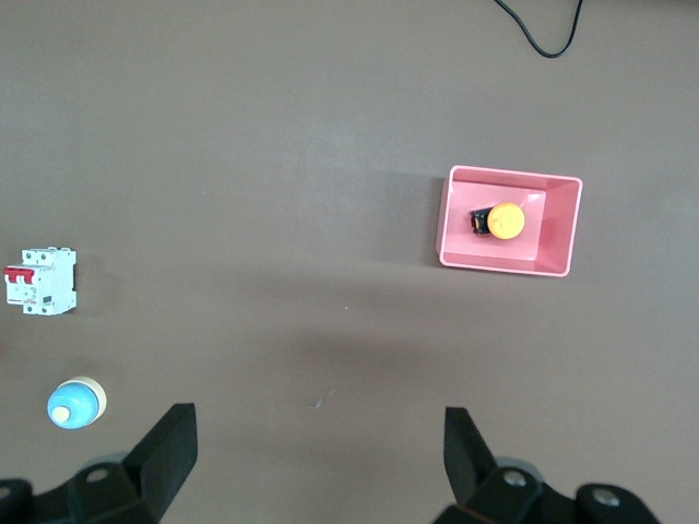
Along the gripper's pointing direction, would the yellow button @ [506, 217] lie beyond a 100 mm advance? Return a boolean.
True
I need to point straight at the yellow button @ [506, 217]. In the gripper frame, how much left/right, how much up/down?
176 mm to the right, 75 mm up
